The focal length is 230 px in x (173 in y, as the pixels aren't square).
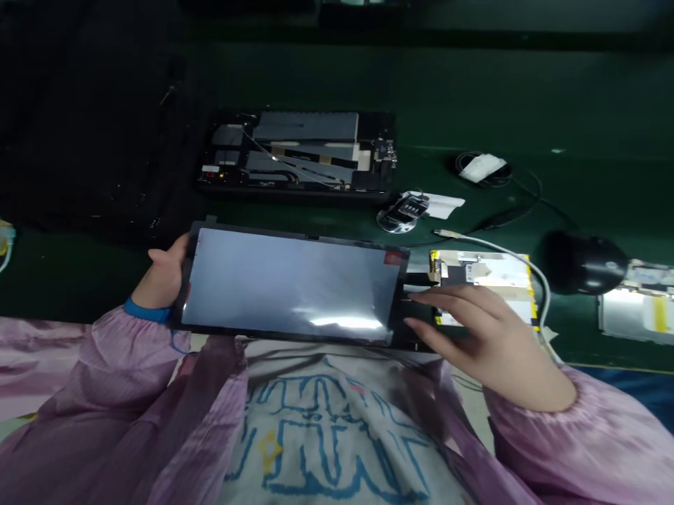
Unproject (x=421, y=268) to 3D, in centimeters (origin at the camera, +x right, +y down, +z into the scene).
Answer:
(11.0, 2.9, 34.5)

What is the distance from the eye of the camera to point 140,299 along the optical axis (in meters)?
0.18

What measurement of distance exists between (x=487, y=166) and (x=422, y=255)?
19.1 centimetres

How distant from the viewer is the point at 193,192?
259 mm

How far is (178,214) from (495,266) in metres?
0.42

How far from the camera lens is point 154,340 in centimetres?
20.0

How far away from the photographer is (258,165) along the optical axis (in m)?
0.28

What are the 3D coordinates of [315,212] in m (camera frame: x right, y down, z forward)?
(-0.031, -0.074, 0.318)

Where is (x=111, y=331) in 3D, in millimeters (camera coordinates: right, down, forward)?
(-226, 106, 180)

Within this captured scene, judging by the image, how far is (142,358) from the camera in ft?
0.61

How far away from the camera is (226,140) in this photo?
0.28m

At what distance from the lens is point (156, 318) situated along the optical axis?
20.2 cm

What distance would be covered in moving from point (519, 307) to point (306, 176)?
1.161 ft

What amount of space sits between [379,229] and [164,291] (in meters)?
0.29

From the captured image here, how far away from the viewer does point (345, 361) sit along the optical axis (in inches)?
12.73

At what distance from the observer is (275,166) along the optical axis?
0.29 meters

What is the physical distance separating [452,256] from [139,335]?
400 millimetres
